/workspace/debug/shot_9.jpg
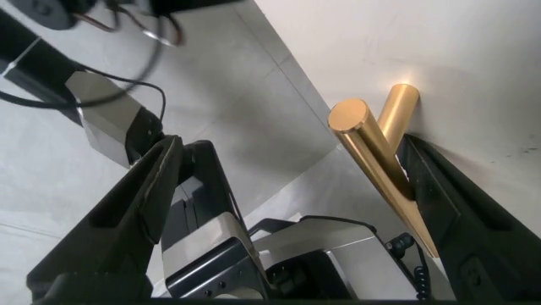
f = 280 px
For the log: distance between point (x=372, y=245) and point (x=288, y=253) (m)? 0.215
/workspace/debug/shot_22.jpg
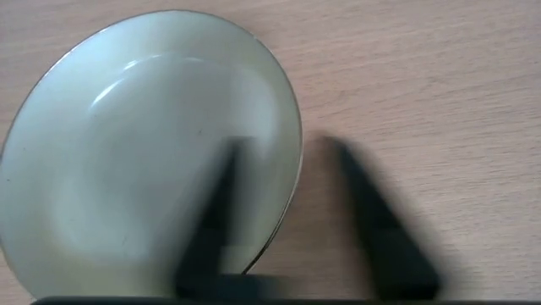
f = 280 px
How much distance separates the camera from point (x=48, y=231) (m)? 0.134
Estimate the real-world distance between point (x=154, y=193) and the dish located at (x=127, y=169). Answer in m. 0.021
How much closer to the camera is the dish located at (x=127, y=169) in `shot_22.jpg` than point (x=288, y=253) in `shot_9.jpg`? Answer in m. 0.584
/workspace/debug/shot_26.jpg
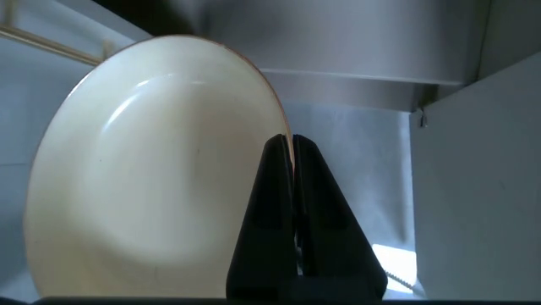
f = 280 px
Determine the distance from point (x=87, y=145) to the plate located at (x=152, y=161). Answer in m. 0.035
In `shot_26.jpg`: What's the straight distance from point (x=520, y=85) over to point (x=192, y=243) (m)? 0.281
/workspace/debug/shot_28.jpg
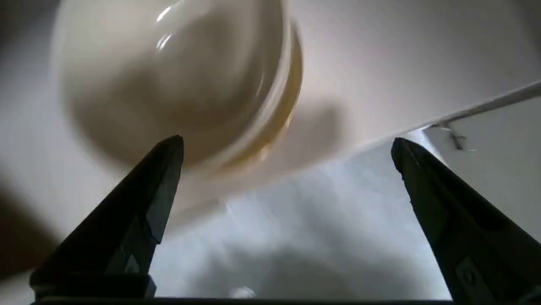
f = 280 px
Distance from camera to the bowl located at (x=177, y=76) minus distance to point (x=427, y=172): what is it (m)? 0.105
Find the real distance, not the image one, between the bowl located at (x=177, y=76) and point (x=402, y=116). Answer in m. 0.153
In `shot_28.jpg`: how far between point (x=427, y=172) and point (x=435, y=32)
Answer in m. 0.098
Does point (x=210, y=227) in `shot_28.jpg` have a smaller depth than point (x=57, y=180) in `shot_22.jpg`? no
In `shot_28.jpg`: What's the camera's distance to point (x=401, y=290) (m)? 0.514
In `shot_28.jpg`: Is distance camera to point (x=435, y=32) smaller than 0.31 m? yes
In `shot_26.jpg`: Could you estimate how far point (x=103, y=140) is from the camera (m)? 0.157
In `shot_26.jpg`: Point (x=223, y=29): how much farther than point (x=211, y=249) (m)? 0.262
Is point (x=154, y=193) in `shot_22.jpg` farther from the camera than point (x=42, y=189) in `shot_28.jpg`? no
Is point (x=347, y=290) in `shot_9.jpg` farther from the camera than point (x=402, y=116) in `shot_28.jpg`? yes
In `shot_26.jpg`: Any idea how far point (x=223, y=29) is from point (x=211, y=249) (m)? 0.351
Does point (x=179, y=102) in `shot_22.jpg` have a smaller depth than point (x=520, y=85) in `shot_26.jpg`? yes
